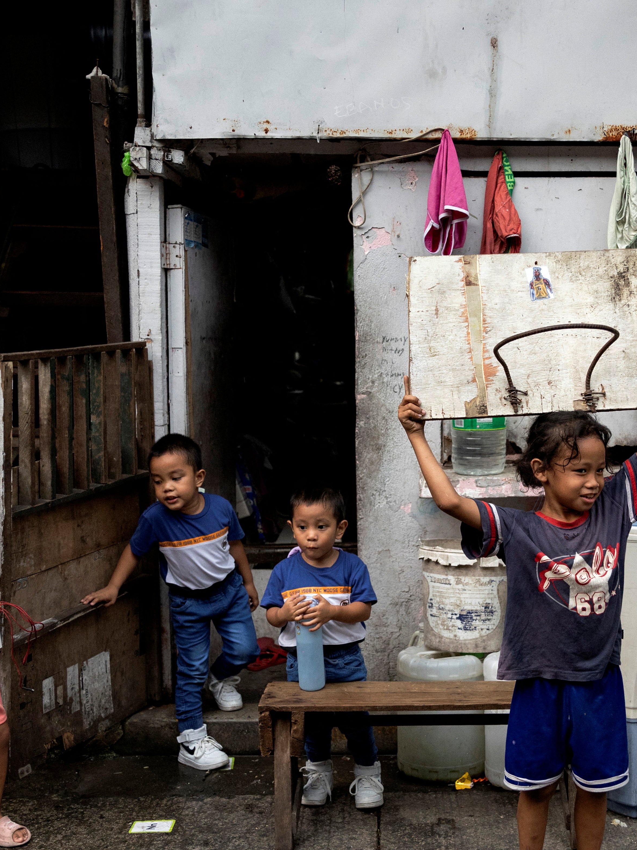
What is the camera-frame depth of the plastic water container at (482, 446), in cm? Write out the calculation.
Opposite edges: (479, 418), (479, 475)
True size across the view ~ 28.2 cm
Apparent size = 475 - 418 = 57 px
Focal length ~ 990 px
Depth = focal length * true size / apparent size = 990 * 28.2 / 57 = 489.8 cm
